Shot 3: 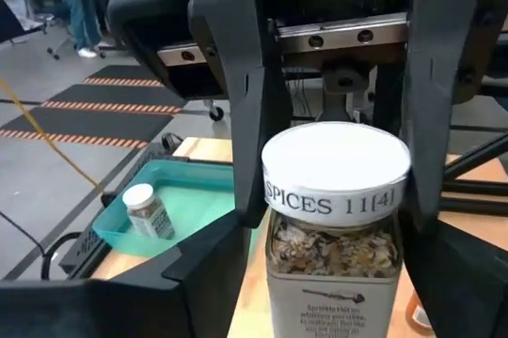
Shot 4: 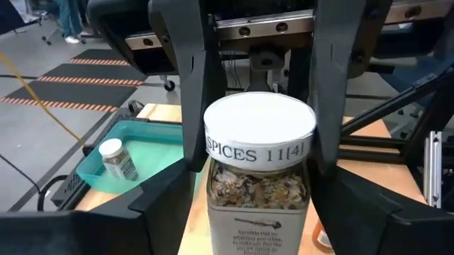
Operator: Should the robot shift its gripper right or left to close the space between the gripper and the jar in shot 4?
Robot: left
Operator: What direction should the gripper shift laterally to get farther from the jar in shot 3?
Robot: right
